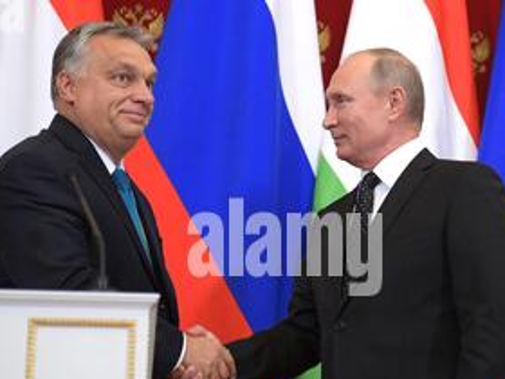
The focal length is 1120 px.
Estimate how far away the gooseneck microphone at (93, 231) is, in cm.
227.5
